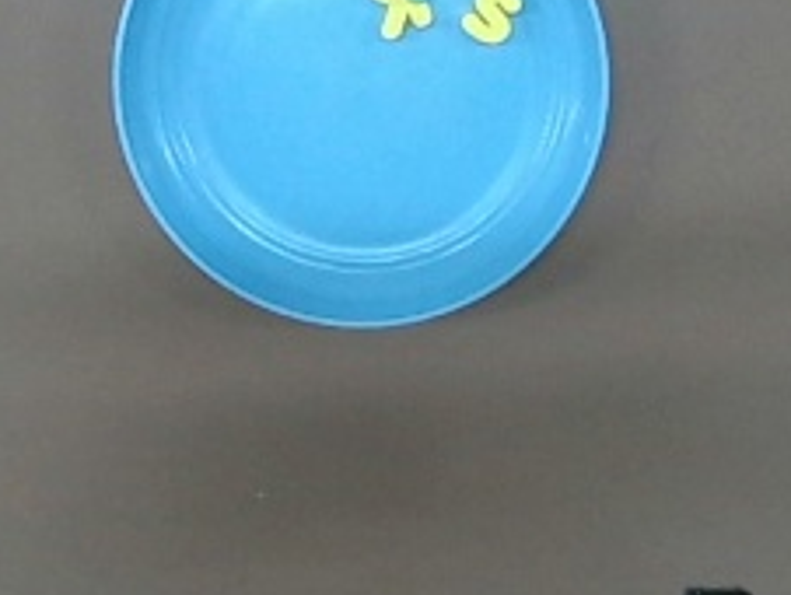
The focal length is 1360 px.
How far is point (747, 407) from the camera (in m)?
0.58
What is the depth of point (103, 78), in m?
0.57
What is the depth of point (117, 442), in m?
0.59
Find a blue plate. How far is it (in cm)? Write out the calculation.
Position in the image: (355, 176)
Edge pixels: (113, 80), (607, 80)
Span in the image = 607 - 113 = 494 px
True span ~ 19.7 cm
Depth = focal length * true span / span in the image = 1360 * 19.7 / 494 = 54.2 cm
